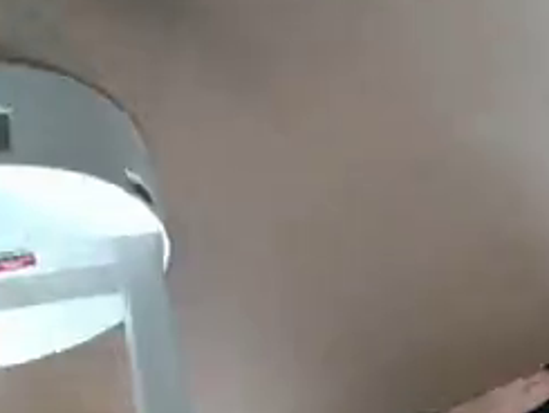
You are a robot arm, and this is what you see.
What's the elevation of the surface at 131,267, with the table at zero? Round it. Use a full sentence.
Measured up from the table, the surface at 131,267 is at 2 inches.
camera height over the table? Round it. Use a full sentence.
The camera is 7 inches above the table.
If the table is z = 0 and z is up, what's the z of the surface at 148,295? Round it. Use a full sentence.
Measured up from the table, the surface at 148,295 is at 2 inches.
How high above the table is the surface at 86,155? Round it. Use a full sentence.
Measured up from the table, the surface at 86,155 is at 1 inch.
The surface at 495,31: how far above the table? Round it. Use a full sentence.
Measured up from the table, the surface at 495,31 is at 0 inches.
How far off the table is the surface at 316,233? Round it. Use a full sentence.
The surface at 316,233 is 0 inches above the table.
